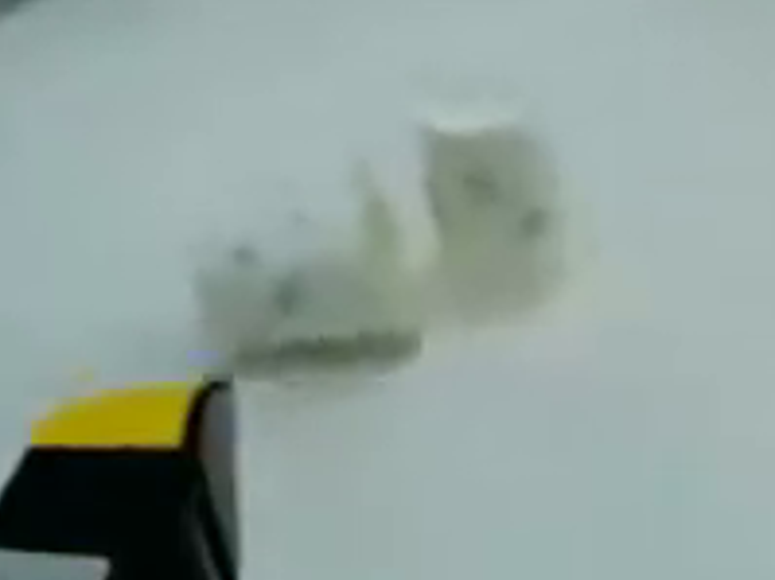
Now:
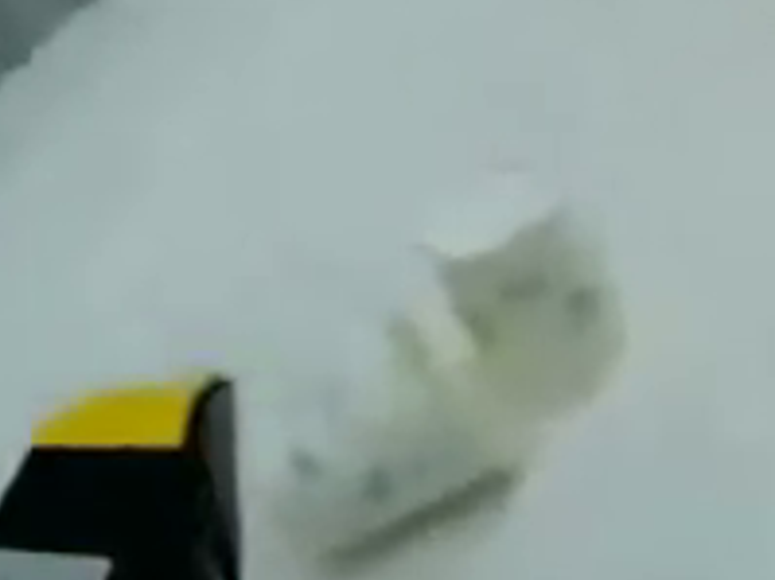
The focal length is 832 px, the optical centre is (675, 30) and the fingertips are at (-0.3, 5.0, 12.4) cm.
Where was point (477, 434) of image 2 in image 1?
[392, 295]
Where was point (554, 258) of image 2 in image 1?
[521, 175]
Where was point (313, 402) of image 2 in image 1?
[276, 213]
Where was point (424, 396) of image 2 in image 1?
[366, 243]
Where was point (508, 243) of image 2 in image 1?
[481, 134]
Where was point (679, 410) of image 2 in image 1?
[596, 350]
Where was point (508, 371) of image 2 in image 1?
[461, 270]
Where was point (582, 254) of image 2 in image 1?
[545, 178]
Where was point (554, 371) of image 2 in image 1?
[493, 279]
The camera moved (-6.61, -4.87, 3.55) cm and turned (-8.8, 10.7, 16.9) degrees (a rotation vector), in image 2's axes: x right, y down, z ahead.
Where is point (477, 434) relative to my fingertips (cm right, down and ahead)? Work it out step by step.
In image 1: (392, 295)
Lens distortion: too large to triangulate
Estimated depth ≈ 26.1 cm
Right of the camera ≈ -7.0 cm
Down from the camera ≈ 14.1 cm
Offset = (right, down, depth) - fingertips = (-7.0, 14.1, 26.1) - (-0.3, 5.0, 12.4) = (-6.7, 9.1, 13.7) cm
Between the fingers? no
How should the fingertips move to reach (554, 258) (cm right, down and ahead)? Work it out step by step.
In image 1: (521, 175)
Lens distortion: small
Without the rotation = (521, 175) rotated by (8.8, -10.7, -16.9) degrees = (392, 114)
Shift in x = 392 - 554 = -162 px
Pixels from centre = 392 - 675 = -283 px
Depth = (focal length * move right - pixels from centre * move ahead) / shift = (832 * (-6.61) - (-283) * 3.55) / (-162) = (-5499.52 - (-1004.65)) / (-162) = -4494.87 / (-162) = 27.7 cm
Right of the camera ≈ -4.2 cm
Down from the camera ≈ 7.9 cm
Offset = (right, down, depth) - fingertips = (-4.2, 7.9, 27.7) - (-0.3, 5.0, 12.4) = (-3.9, 2.9, 15.3) cm
Between the fingers? no
